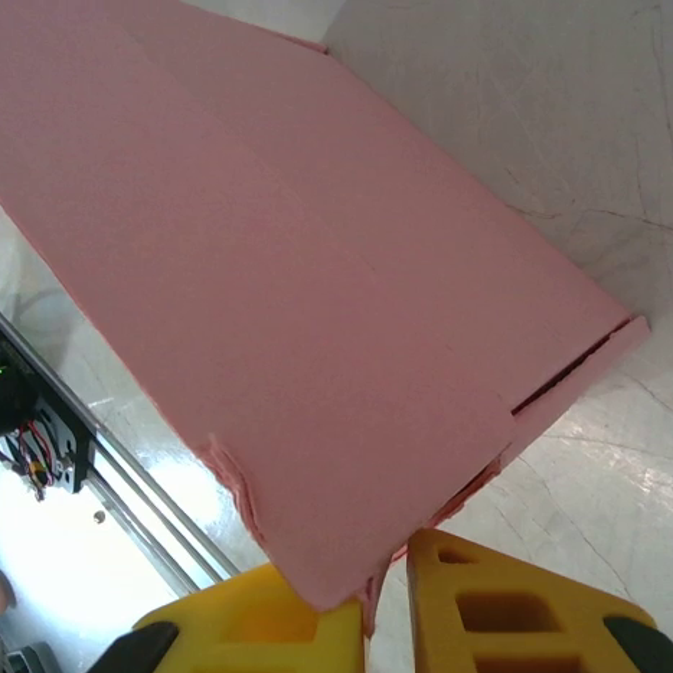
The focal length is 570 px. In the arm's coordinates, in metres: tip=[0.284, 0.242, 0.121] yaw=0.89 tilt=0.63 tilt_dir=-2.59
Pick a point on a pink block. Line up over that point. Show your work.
Pink block: pixel (244, 216)
Going straight down, the gripper lands at: (584, 379)
Error right in the image ≈ -0.030 m
Error up in the image ≈ 0.055 m
Image right, in the arm's axes = (cos(yaw), sin(yaw)) = (cos(0.89), sin(0.89)) = (0.629, 0.777)
Image up, in the arm's axes = (-sin(yaw), cos(yaw)) = (-0.777, 0.629)
Move = error right × image right + error up × image up = -0.030 × (0.629, 0.777) + 0.055 × (-0.777, 0.629) = (-0.062, 0.011) m
Goal = tip + move = (0.284, 0.242) + (-0.062, 0.011) = (0.222, 0.253) m
Length of the move = √((-0.062)² + 0.011²) = 0.063 m
Lined up to begin with (within 0.02 m)? 0.063 ≥ 0.02, so no
